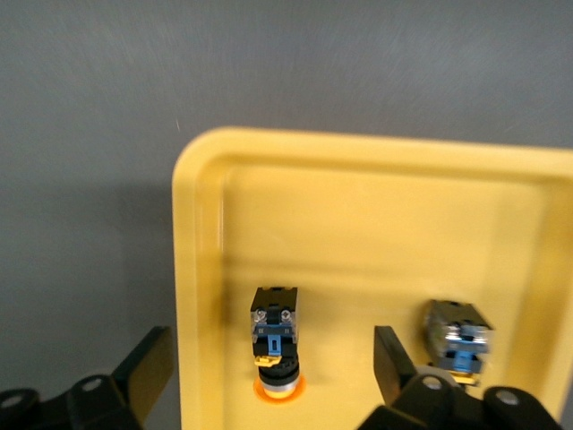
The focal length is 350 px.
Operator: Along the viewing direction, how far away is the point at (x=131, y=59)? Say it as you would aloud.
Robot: twenty-two centimetres
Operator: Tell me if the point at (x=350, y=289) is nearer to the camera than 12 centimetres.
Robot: no
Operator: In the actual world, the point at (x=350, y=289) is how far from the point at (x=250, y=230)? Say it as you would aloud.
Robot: eight centimetres
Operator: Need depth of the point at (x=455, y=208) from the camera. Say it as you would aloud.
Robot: twenty-three centimetres
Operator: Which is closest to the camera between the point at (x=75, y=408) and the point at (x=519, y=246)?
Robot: the point at (x=75, y=408)
